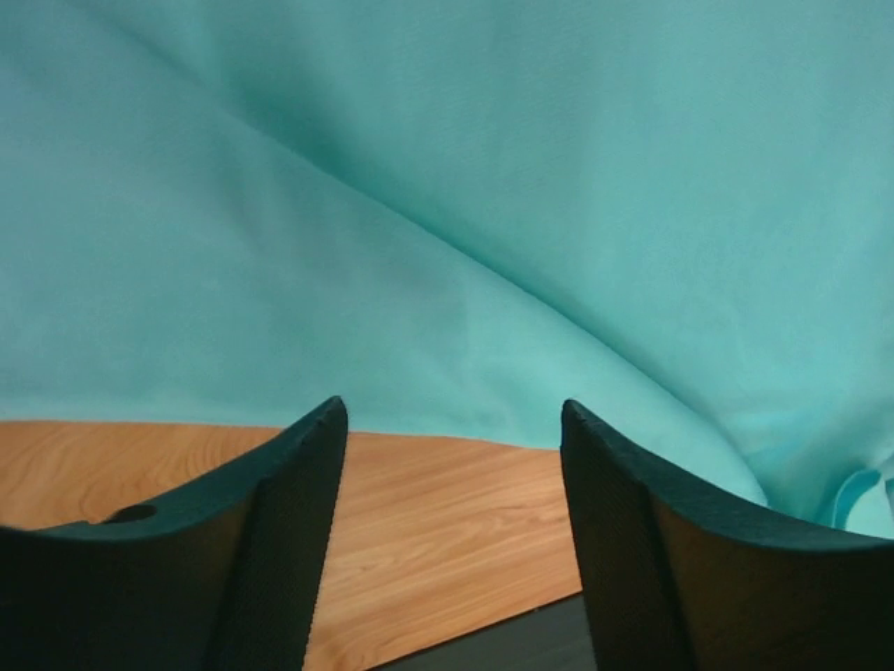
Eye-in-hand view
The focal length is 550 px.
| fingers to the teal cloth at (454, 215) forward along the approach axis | 7 centimeters. |
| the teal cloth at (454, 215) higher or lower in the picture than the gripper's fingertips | Higher. |
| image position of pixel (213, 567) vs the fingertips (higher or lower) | Lower. |
